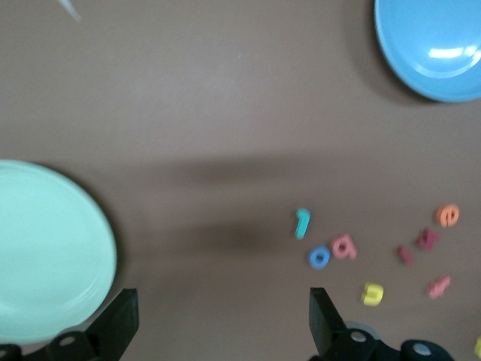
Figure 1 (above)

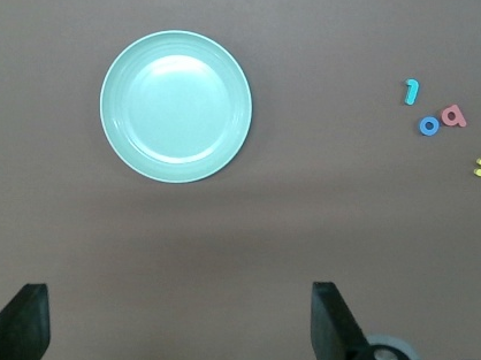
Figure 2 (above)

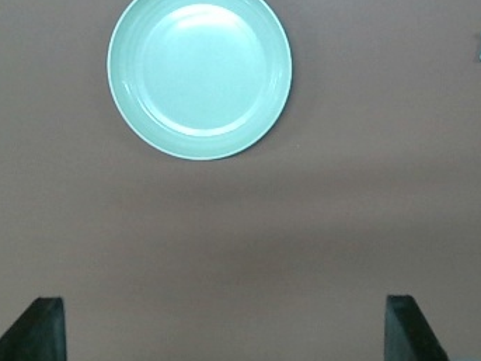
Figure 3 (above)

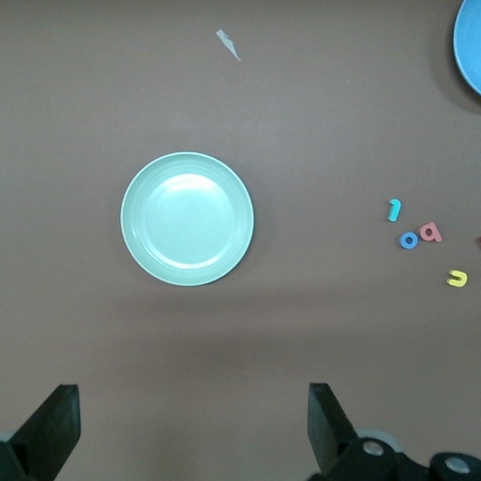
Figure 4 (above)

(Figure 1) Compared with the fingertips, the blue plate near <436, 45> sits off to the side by 22.7 cm to the right.
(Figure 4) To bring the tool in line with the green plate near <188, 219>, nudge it left.
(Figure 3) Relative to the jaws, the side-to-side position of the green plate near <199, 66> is 5.7 cm to the left.
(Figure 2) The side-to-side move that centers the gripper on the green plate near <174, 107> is 3.8 cm to the left.
